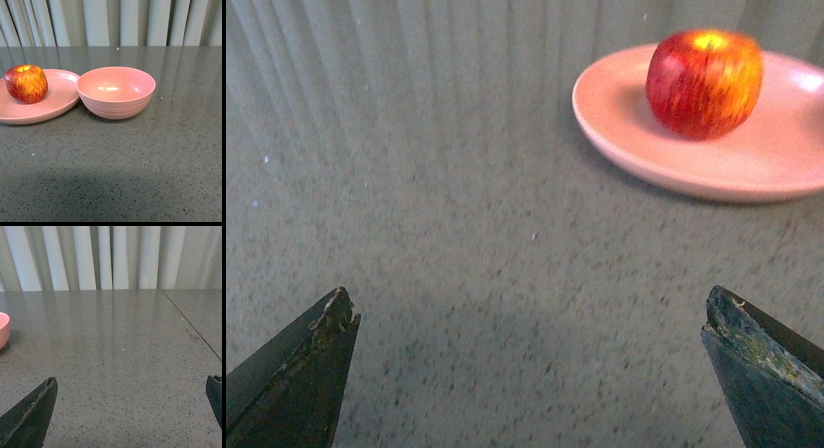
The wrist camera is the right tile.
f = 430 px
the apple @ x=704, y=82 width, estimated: 7.0cm.
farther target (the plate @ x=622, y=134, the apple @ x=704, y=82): The plate.
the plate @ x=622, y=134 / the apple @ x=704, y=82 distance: 6.6cm.
